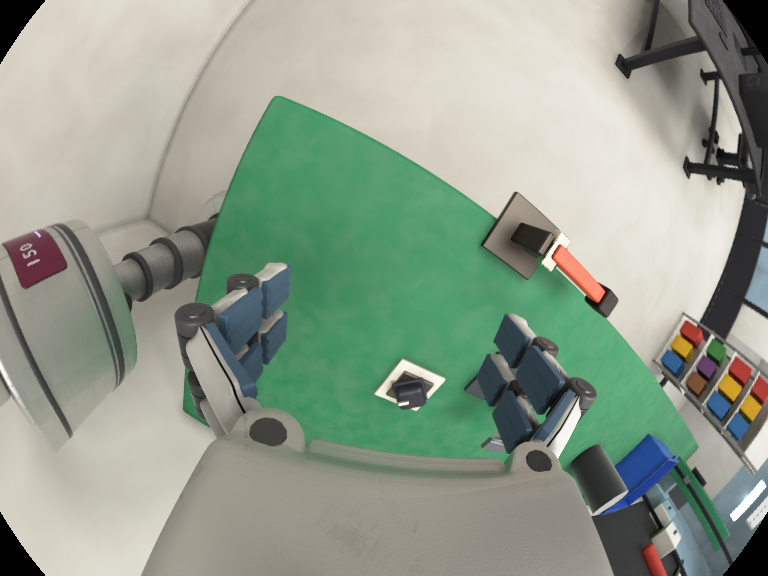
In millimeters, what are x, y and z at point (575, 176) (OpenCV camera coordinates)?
(1041, -606, 1108)

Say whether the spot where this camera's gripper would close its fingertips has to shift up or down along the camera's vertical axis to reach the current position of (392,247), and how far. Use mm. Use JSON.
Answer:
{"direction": "up", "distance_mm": 85}

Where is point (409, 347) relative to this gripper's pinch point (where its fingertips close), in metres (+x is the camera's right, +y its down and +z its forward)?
(0.041, 0.086, 0.331)

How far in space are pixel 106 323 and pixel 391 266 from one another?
477mm

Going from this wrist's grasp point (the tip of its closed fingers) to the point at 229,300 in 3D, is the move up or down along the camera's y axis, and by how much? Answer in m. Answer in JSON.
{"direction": "up", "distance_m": 0.018}

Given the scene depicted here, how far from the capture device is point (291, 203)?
1.269ft

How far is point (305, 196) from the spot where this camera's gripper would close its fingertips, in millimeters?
313

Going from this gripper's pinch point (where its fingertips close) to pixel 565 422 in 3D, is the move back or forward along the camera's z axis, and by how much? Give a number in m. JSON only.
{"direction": "back", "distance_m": 0.084}

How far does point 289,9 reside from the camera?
2.591 ft

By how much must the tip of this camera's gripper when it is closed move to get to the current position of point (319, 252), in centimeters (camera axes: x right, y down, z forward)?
(-10.8, -7.9, 26.8)

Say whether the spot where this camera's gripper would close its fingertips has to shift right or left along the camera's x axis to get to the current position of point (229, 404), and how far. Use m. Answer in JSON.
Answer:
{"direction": "left", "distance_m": 0.042}

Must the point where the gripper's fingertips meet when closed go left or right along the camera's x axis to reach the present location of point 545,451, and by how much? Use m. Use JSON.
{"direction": "right", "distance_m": 0.036}

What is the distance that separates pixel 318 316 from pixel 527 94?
1421 millimetres

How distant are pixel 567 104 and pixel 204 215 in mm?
1815

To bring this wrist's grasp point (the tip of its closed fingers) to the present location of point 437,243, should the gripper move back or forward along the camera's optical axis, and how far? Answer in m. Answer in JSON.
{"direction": "forward", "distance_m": 0.262}

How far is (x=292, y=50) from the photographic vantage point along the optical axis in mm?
900

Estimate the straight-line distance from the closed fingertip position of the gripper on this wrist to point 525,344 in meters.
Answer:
0.07

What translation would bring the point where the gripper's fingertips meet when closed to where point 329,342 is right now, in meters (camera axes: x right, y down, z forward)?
(-0.104, 0.077, 0.328)

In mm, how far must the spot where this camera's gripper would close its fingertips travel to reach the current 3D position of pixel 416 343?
341

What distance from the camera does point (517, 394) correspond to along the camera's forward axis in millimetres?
118
